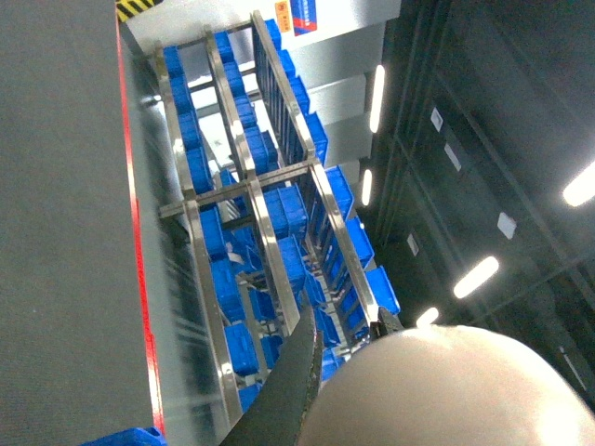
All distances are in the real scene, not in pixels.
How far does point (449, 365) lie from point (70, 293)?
452mm

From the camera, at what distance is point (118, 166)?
669 mm

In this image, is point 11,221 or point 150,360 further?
point 150,360

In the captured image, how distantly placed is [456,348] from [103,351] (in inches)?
18.40

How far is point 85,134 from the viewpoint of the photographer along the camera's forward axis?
58.7cm

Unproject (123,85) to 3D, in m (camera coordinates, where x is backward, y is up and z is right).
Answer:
(-0.843, 0.332, -0.414)

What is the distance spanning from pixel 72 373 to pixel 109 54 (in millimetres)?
714

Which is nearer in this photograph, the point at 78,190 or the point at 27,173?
the point at 27,173

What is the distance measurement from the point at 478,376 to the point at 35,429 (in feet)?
1.25

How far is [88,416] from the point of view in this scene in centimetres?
38.1

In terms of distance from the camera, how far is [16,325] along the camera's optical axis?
33.0 centimetres

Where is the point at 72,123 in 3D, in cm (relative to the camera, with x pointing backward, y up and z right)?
(-55.8, 16.3, -35.0)

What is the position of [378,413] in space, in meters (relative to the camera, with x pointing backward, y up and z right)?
(-0.073, -0.036, 0.014)

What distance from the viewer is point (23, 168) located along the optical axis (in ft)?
1.35

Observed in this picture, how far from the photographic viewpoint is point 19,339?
328 mm

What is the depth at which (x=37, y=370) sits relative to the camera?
336mm

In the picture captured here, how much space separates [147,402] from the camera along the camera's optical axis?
1.643ft

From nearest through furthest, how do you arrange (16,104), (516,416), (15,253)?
1. (516,416)
2. (15,253)
3. (16,104)

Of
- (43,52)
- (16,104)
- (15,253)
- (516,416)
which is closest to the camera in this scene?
(516,416)

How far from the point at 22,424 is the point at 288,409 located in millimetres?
344

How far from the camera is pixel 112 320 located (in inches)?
19.15

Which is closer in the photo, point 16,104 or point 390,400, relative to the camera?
point 390,400
